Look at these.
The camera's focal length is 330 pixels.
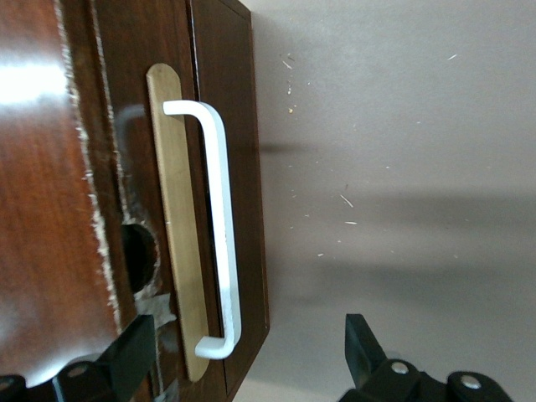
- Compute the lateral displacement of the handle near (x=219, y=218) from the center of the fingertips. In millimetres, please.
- About 18 mm left.
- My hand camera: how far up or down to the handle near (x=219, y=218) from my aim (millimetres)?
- That's 53 mm up, gripper frame.
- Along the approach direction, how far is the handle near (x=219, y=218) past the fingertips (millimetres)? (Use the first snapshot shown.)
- 24 mm in the pointing direction.
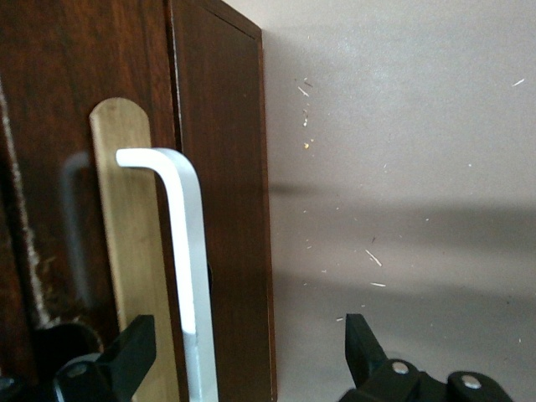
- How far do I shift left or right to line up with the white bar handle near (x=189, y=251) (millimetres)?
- Best guess: 21 mm left.
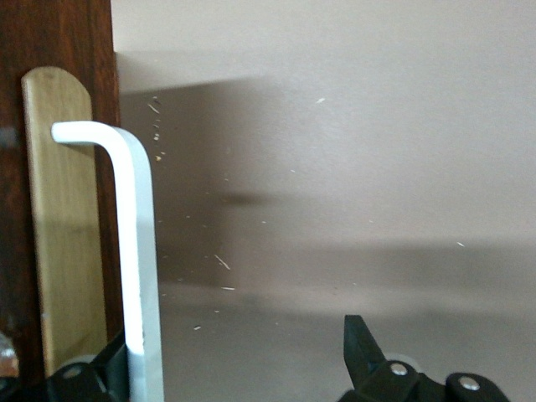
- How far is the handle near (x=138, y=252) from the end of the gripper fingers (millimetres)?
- The fingertips are 77 mm from the handle near (x=138, y=252).
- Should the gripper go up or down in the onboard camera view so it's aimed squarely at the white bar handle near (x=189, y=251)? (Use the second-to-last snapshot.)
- That's a move up.
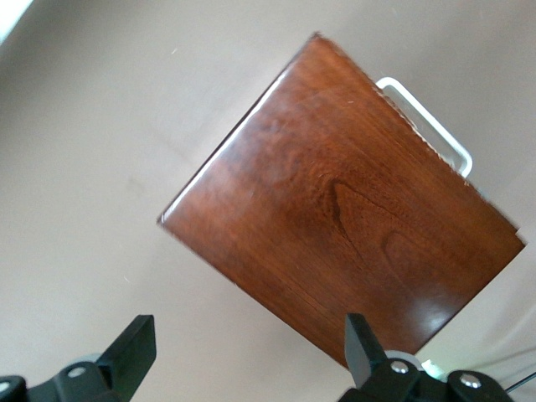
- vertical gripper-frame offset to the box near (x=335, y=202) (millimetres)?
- Estimate: 48 mm up.
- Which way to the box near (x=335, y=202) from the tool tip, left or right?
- Right, that's it.
